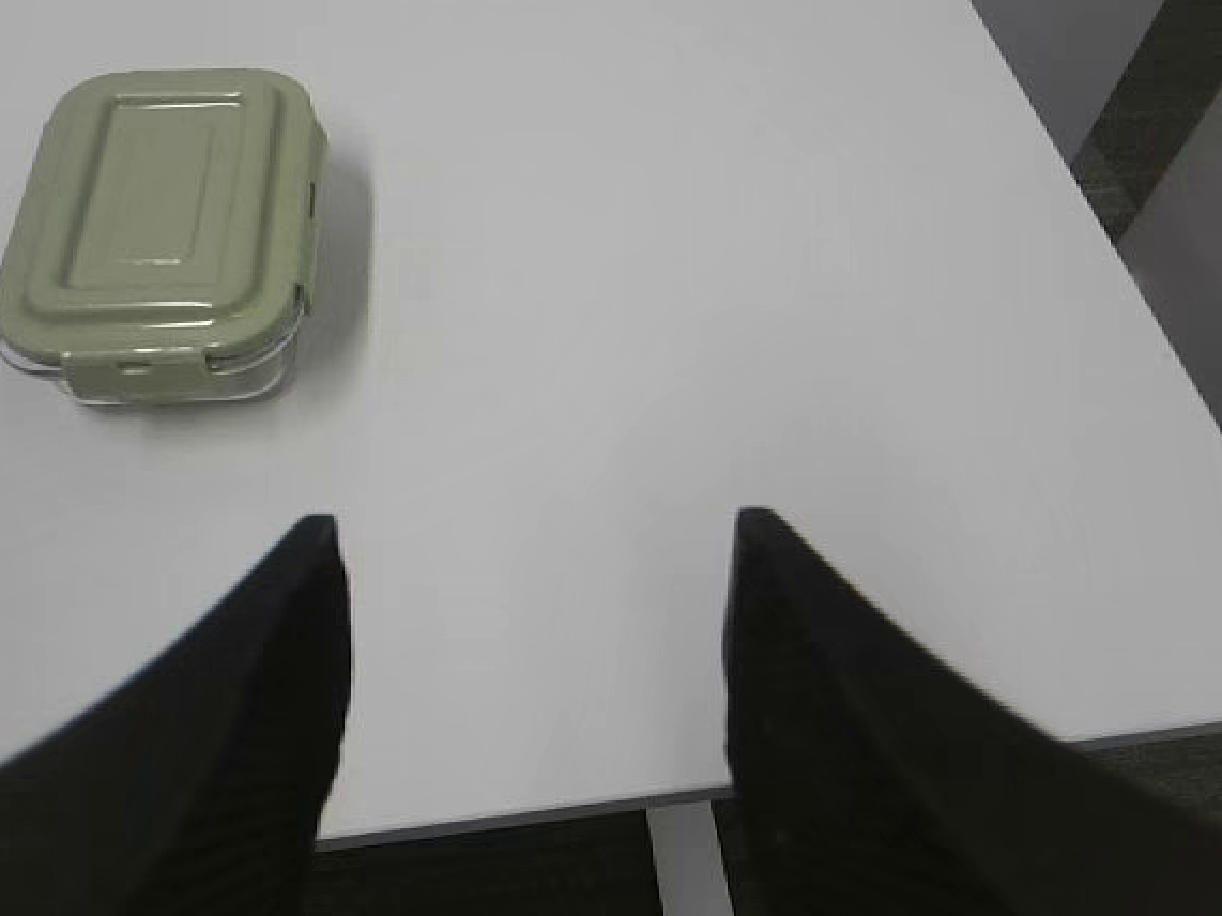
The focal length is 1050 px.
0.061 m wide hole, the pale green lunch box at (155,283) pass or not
No.
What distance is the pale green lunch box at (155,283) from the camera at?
Estimated at 346 mm.
